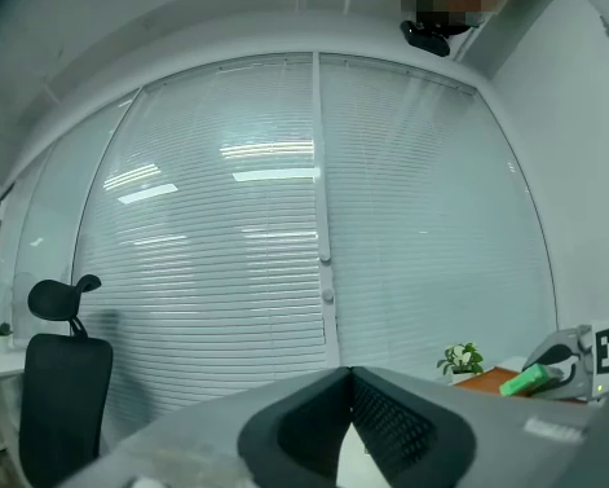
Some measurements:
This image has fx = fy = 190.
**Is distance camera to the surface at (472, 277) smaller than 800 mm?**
Yep.

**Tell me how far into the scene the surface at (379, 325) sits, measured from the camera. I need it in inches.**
19.5 in.

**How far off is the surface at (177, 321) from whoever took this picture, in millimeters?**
527 mm.

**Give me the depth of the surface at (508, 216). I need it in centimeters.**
55.4 cm.

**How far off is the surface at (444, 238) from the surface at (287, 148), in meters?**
0.617 m.

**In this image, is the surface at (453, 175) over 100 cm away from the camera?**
Nope.

